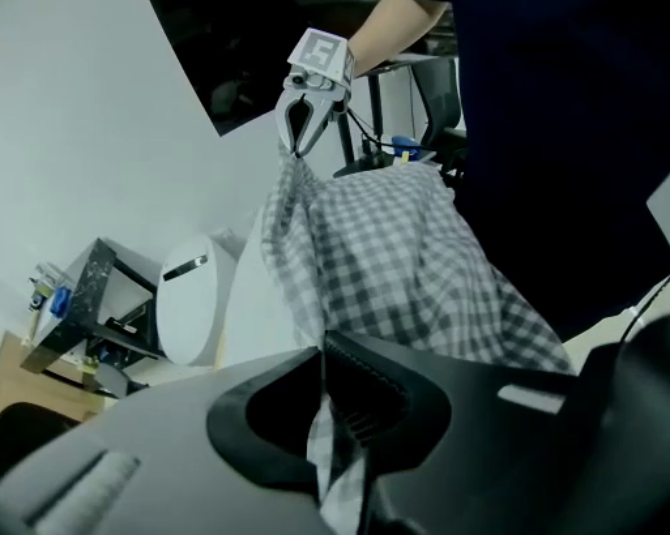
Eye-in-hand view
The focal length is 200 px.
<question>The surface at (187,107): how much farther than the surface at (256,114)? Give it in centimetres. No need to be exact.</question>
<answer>13</answer>
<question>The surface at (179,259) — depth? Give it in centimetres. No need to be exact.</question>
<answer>87</answer>
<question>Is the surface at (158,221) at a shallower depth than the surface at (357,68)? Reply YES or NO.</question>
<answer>NO</answer>
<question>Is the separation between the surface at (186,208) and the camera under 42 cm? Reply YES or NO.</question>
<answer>NO</answer>
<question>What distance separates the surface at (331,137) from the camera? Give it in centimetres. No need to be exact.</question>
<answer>98</answer>
